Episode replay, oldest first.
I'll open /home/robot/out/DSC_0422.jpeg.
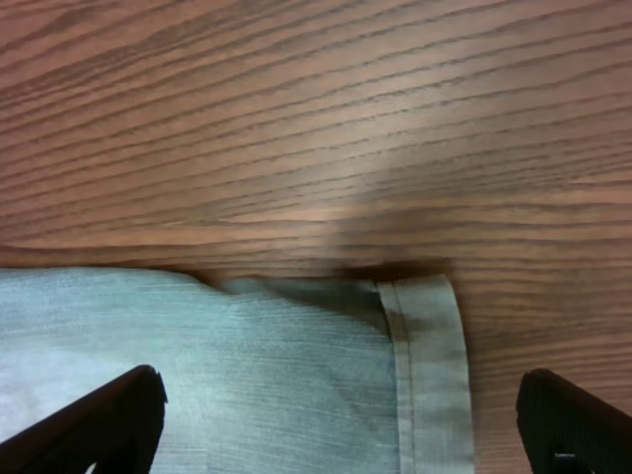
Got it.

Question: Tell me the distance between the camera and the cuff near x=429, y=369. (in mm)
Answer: 215

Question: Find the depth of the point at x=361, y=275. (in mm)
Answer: 226

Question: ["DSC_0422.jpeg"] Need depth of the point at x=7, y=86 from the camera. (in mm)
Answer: 247

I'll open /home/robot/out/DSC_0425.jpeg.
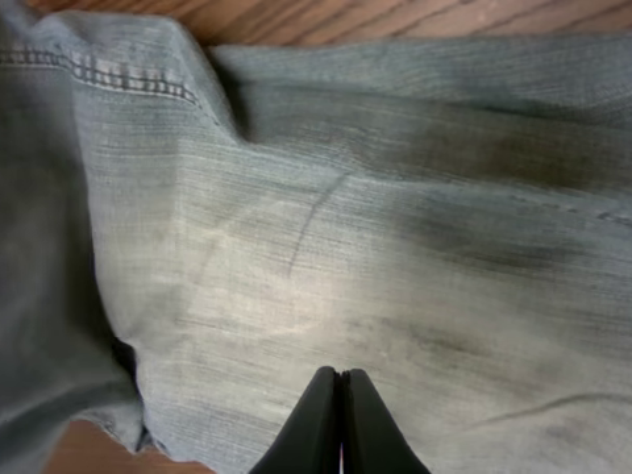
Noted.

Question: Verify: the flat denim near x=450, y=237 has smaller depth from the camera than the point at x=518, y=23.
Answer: no

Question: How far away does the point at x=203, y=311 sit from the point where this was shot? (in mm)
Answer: 217

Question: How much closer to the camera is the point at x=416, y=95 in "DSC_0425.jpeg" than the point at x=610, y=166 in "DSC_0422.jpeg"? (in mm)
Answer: 37

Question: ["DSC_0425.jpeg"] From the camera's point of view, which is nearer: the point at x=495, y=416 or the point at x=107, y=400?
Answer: point at x=495, y=416

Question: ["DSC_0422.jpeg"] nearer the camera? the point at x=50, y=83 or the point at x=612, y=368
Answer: point at x=612, y=368

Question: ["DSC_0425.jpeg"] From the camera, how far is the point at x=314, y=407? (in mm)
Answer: 72

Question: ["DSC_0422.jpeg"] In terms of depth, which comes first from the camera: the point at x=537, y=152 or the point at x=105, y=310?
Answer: point at x=537, y=152

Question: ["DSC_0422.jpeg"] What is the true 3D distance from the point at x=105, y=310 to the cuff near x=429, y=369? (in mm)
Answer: 185

